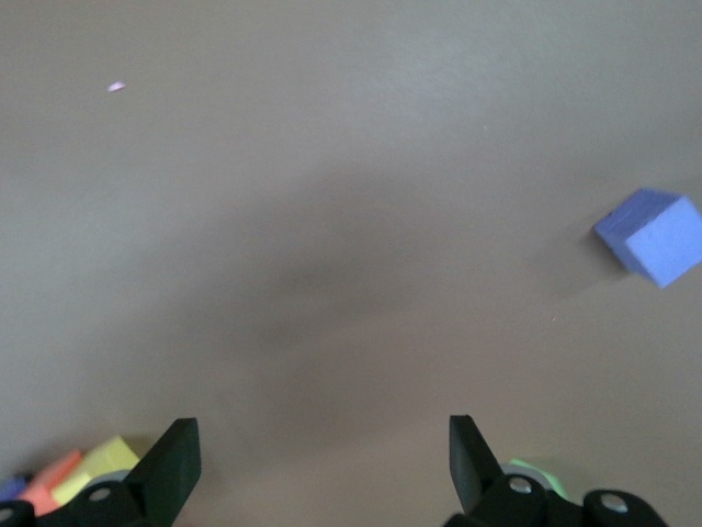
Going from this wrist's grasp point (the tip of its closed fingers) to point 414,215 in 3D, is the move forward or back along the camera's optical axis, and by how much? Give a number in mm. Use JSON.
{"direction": "forward", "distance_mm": 266}

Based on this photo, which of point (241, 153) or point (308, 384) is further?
point (308, 384)

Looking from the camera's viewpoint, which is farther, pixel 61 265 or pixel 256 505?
pixel 256 505

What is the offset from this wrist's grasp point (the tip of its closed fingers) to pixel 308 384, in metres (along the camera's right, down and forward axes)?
(-0.041, 0.080, 0.331)

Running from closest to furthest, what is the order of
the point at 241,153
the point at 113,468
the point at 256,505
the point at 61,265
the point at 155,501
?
the point at 155,501, the point at 241,153, the point at 61,265, the point at 113,468, the point at 256,505

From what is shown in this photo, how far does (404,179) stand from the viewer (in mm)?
419

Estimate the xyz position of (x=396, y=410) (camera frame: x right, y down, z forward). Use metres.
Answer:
(0.051, 0.170, 0.497)

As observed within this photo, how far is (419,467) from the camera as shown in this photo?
0.520 m

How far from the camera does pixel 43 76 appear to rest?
1.353ft

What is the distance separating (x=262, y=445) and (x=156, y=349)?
174 mm

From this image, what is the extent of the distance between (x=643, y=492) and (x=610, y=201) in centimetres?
36.5

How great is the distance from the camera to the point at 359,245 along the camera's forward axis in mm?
442

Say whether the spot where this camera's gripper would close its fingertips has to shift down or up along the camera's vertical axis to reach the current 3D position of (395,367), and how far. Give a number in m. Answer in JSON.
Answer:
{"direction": "down", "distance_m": 0.056}

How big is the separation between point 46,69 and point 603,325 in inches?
24.54

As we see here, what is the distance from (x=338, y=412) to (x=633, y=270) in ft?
1.149

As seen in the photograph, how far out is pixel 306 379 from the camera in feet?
1.617

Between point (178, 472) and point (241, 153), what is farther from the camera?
point (241, 153)

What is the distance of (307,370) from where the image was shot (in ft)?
1.605

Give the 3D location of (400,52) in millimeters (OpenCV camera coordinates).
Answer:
(43, -195, 386)

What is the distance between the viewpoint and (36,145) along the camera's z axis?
1.421ft

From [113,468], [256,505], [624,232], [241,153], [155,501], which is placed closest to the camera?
[155,501]

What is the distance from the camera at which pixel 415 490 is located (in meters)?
0.531

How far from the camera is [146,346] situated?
495 mm

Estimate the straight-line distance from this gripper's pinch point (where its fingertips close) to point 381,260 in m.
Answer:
0.292

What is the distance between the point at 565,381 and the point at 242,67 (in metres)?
0.472

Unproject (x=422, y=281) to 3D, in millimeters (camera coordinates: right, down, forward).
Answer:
(73, 17, 449)

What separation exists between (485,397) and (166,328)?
37.5 centimetres
